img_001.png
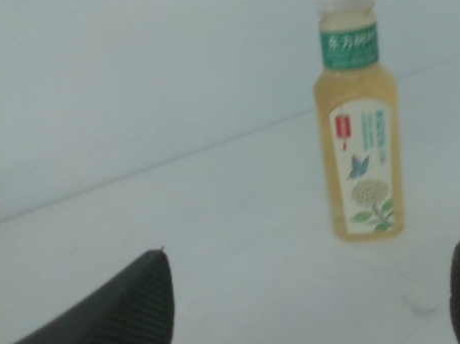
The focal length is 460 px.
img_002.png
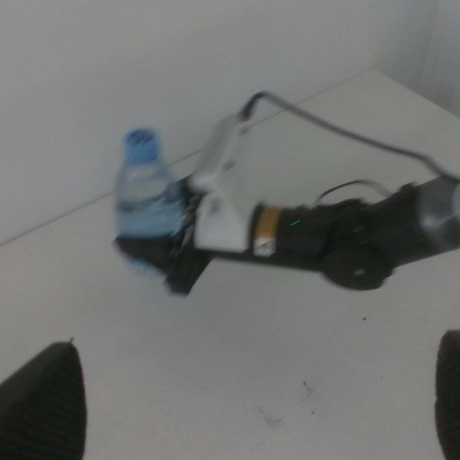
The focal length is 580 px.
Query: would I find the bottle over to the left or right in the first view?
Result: Right.
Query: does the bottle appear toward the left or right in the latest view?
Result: Left.
